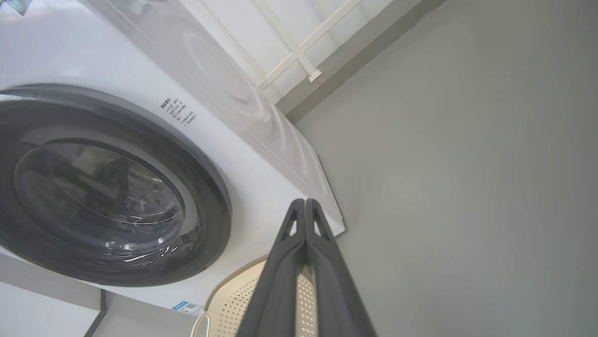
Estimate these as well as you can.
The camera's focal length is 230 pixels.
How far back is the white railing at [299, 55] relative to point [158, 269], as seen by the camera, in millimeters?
Roughly 753 millimetres.

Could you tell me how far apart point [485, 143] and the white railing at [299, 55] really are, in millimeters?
Best guess: 1046 millimetres.

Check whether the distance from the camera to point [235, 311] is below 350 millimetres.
no

